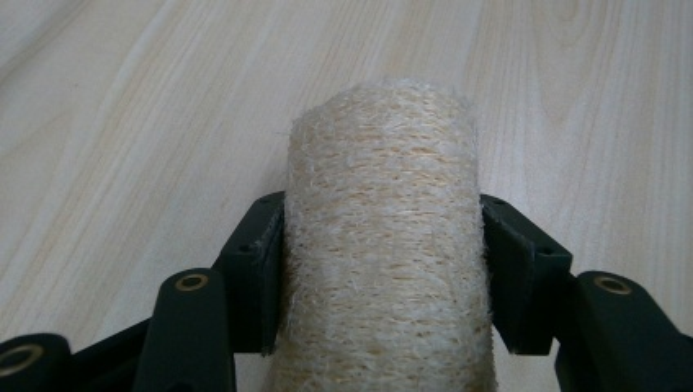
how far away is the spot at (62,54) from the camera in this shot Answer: About 131 mm
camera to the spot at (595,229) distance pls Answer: About 119 mm
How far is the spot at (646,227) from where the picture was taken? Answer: About 120 mm
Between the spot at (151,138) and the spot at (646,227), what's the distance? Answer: About 173 mm
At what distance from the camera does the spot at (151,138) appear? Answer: About 122 mm
